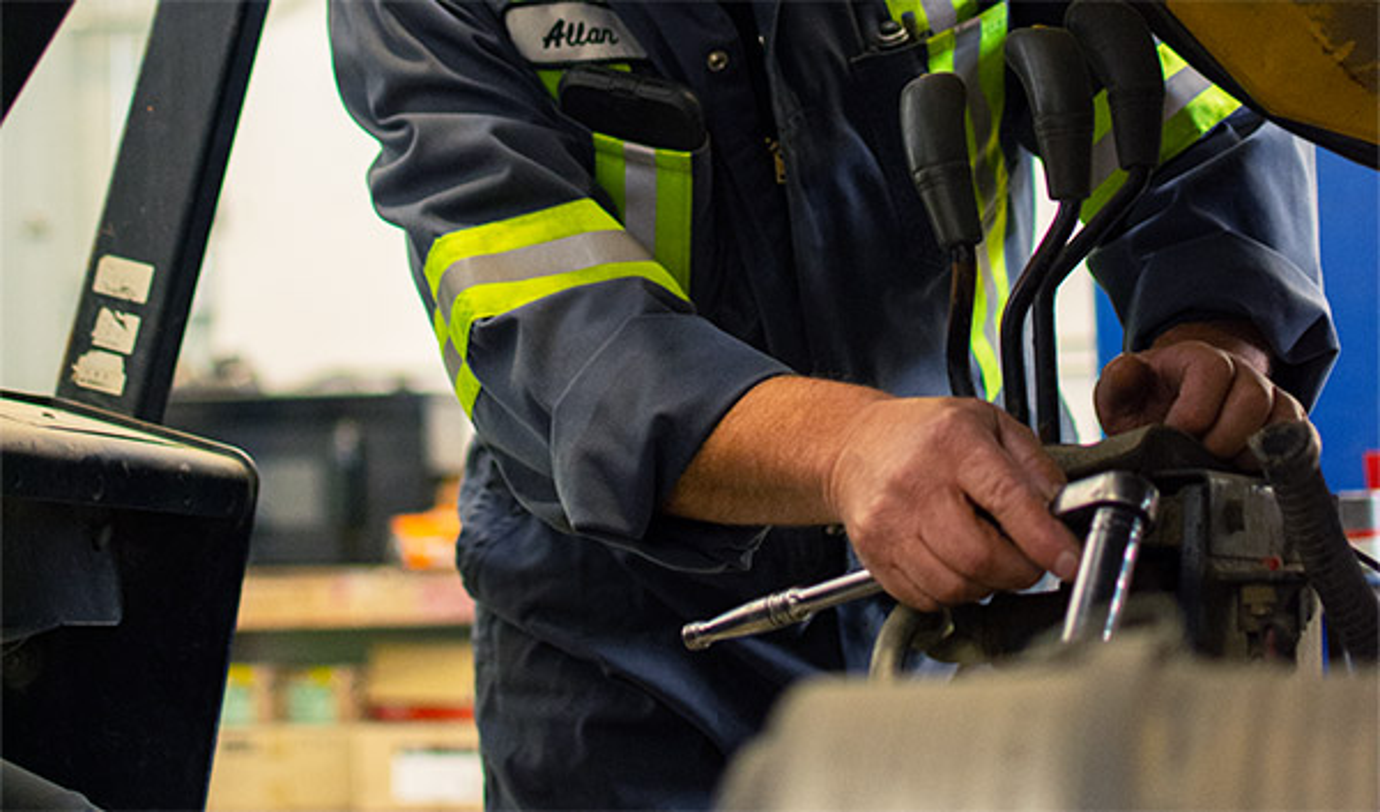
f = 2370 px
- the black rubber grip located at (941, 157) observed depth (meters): 1.3
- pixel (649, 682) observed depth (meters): 1.7
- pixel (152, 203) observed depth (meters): 1.7
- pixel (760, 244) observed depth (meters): 1.7
